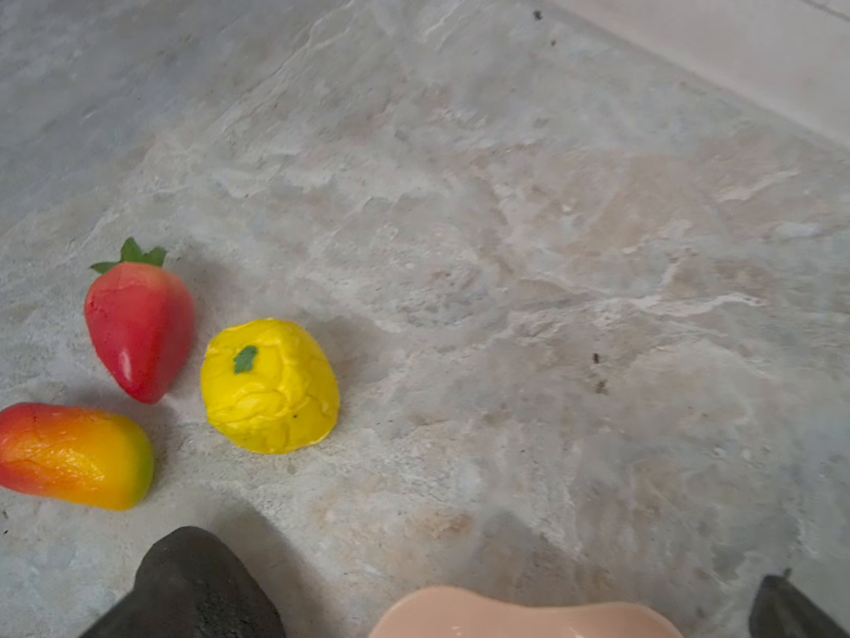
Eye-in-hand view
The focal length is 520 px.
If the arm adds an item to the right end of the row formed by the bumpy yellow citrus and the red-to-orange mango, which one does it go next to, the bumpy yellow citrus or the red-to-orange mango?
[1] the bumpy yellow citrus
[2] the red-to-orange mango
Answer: [1]
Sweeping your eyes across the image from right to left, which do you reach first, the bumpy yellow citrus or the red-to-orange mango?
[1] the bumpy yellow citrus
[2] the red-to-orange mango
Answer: [1]
